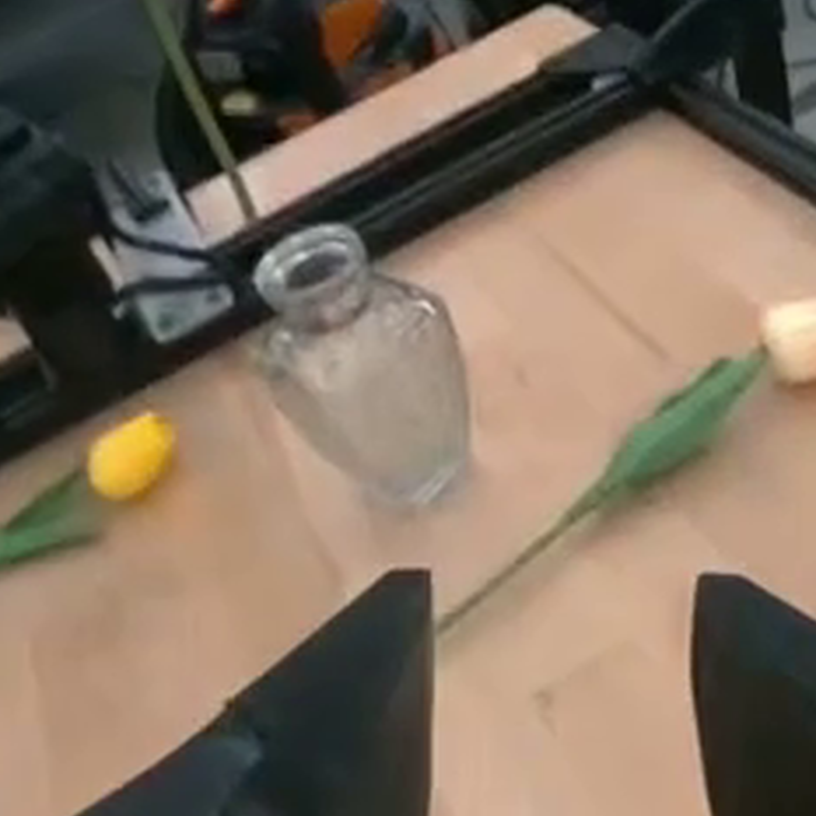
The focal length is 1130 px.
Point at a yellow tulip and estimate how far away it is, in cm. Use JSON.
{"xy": [127, 460], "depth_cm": 56.5}
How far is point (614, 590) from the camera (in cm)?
45.1
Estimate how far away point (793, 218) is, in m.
0.57
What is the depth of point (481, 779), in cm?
41.2
